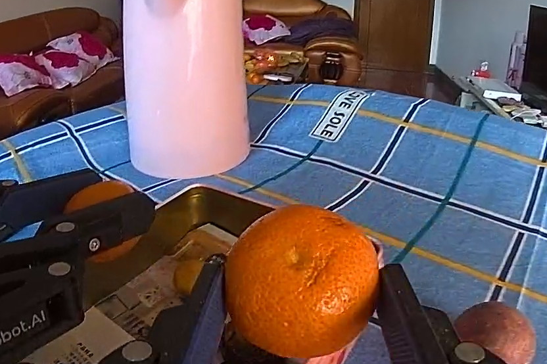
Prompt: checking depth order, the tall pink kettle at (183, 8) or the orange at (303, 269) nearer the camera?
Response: orange

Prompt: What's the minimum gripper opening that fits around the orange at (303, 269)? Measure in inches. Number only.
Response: 1.6

